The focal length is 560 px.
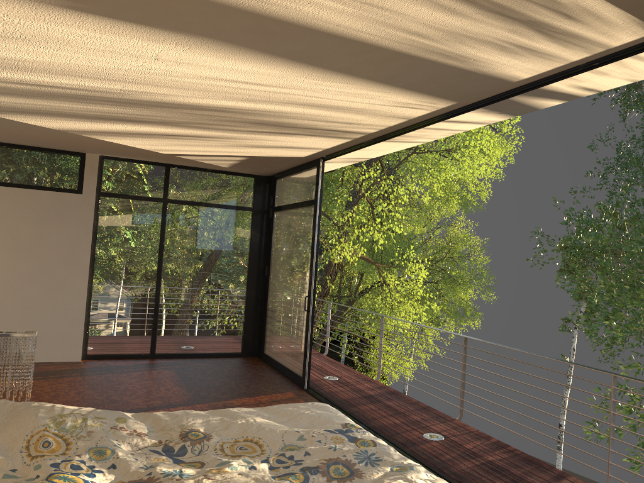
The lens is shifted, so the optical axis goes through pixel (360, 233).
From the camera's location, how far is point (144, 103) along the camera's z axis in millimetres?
2958

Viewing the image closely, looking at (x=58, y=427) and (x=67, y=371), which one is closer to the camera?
(x=58, y=427)

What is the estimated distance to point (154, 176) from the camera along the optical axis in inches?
278

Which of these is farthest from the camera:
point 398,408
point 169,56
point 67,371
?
point 67,371

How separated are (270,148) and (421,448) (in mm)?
2828

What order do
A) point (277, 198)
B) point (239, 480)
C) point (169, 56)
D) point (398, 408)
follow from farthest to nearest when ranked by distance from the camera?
point (277, 198)
point (398, 408)
point (169, 56)
point (239, 480)

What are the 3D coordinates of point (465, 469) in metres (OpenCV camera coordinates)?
(0.73, 1.65, 3.89)

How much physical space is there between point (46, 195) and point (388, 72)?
211 inches

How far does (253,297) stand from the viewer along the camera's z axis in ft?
24.9

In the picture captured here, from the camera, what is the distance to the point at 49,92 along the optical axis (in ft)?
8.56

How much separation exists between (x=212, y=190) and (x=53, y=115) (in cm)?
431

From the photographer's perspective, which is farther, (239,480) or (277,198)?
(277,198)

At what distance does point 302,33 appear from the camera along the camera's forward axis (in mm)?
2047

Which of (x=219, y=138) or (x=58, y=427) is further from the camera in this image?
(x=219, y=138)

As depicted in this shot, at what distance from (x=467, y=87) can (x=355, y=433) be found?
6.40ft

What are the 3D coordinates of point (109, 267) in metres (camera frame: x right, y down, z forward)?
(-3.09, 0.42, 6.82)

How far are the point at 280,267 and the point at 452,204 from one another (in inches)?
435

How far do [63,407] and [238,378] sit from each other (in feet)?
12.8

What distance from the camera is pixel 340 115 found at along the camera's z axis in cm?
369

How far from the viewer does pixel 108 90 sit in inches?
104

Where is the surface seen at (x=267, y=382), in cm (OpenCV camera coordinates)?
(-104, 165, 617)

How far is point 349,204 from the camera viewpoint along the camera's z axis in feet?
41.4

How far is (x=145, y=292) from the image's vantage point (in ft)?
23.0
